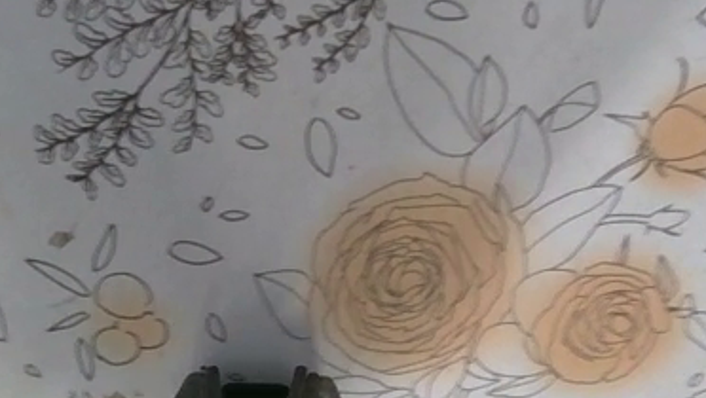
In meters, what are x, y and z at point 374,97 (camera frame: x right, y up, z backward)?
(0.003, 0.016, -0.135)

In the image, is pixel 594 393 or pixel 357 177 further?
pixel 594 393

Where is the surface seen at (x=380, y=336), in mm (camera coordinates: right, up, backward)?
(5, -26, -150)

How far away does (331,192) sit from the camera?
13.9cm

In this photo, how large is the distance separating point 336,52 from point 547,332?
0.068m

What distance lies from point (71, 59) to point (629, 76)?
0.298 feet

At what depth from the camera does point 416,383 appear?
0.509ft

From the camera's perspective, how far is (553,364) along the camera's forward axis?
0.161 meters

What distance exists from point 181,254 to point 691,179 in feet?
0.303

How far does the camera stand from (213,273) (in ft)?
0.454

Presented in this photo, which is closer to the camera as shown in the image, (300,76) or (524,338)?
(300,76)

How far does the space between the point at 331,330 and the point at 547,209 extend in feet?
0.145

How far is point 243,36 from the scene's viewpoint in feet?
0.416

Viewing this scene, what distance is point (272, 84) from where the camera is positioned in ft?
0.427

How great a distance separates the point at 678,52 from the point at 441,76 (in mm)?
41

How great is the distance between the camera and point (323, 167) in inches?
5.38

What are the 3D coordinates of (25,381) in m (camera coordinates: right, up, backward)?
(-0.058, -0.032, -0.137)

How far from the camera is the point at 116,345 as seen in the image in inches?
5.45

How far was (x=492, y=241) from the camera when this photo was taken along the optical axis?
5.85 inches
